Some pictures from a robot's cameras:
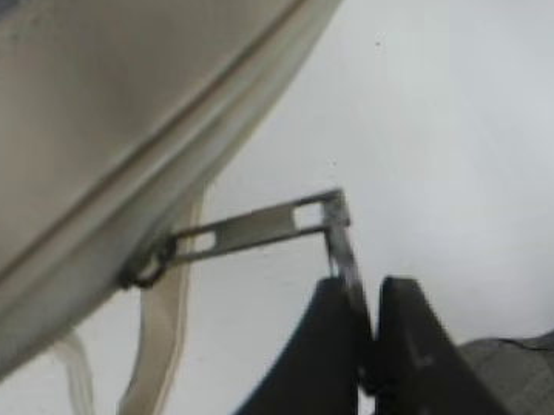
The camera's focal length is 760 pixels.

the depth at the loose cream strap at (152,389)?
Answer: 27.3cm.
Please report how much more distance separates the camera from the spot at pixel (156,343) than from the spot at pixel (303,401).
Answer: 18.9cm.
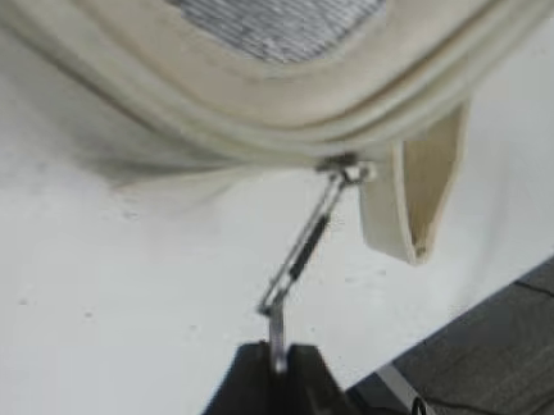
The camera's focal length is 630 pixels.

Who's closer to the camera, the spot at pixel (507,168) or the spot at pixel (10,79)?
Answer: The spot at pixel (10,79).
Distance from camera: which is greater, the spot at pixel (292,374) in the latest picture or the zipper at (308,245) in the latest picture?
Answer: The zipper at (308,245) in the latest picture.
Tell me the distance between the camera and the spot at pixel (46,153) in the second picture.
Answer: 22.8cm.
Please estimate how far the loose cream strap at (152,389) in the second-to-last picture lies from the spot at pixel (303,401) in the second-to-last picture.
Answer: 19.8cm.
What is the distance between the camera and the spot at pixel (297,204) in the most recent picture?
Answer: 26.3cm.
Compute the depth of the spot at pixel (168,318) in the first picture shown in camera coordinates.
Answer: 27.6cm.
